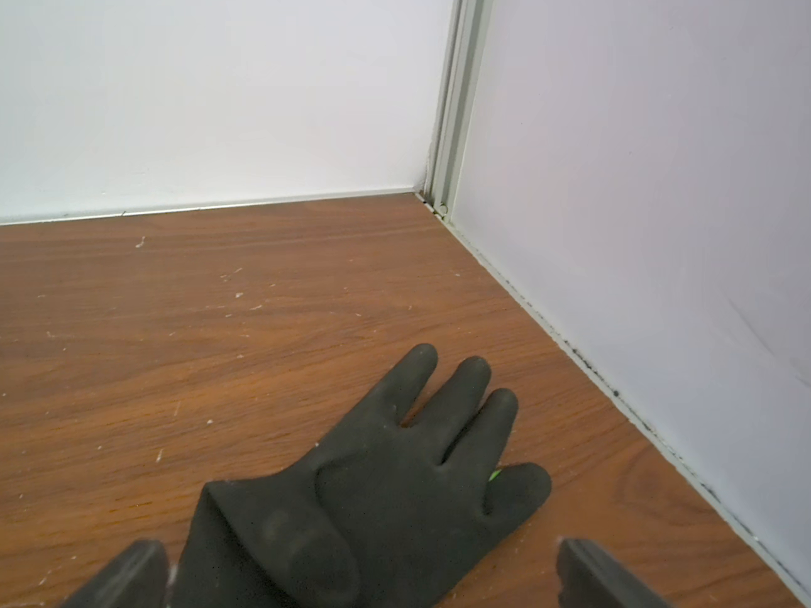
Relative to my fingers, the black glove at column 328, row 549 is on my left.
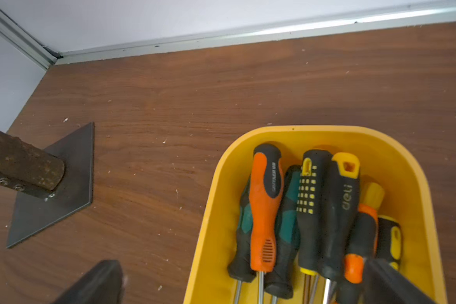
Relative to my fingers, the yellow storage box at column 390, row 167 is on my right.
